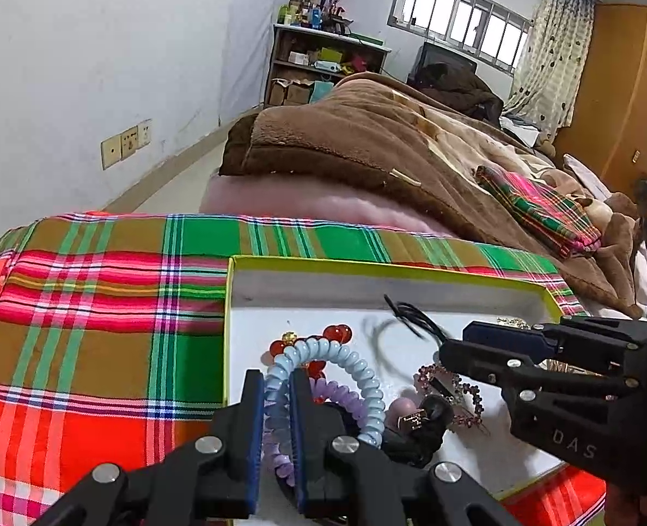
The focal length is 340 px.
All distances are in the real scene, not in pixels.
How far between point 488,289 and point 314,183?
0.711ft

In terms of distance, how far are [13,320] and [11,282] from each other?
0.035 m

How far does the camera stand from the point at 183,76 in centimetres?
105.9

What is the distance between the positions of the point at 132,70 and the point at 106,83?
4.86 inches

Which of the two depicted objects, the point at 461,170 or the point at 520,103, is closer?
the point at 461,170

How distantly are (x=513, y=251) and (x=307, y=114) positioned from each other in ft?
1.054

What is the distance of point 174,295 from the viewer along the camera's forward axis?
7.54 inches

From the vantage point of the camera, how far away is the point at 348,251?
0.893ft

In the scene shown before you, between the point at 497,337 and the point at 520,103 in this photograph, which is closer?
the point at 497,337

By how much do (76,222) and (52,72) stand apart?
64.0 centimetres

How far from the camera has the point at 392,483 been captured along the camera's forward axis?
0.062 m

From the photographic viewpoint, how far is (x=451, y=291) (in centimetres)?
23.9

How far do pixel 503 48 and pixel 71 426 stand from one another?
2.915 metres

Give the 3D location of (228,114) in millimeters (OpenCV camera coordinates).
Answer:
(-475, -799, 1605)

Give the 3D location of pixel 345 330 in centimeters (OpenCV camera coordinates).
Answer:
(1.1, 3.3, 16.1)

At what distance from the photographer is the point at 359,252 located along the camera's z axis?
27.4 centimetres

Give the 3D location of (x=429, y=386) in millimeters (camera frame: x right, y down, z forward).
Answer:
(65, 71, 183)

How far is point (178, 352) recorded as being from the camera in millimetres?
163

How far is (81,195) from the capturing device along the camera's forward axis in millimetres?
756

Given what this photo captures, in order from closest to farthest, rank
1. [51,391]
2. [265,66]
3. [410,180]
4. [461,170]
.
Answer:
[51,391]
[410,180]
[461,170]
[265,66]

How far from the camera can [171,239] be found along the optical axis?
8.89 inches

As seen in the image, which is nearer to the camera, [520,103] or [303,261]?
[303,261]

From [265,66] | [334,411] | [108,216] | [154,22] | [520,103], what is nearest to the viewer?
[334,411]
